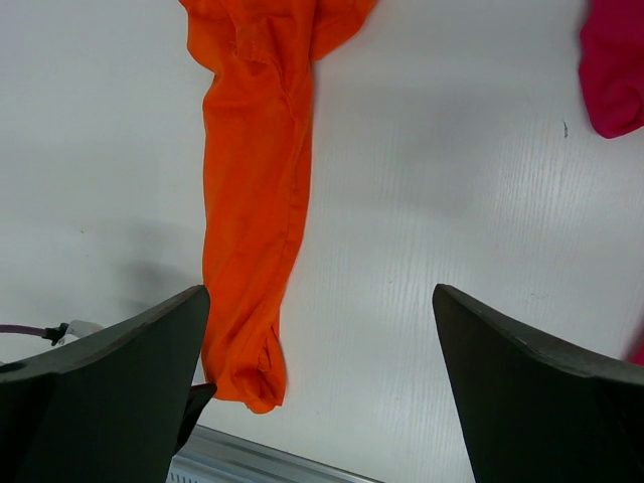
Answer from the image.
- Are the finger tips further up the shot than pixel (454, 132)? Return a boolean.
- False
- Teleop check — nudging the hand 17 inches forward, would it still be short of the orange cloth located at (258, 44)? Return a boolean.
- False
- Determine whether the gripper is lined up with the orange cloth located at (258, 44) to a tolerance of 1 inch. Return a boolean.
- False
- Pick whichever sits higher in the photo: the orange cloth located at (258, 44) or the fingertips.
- The orange cloth located at (258, 44)
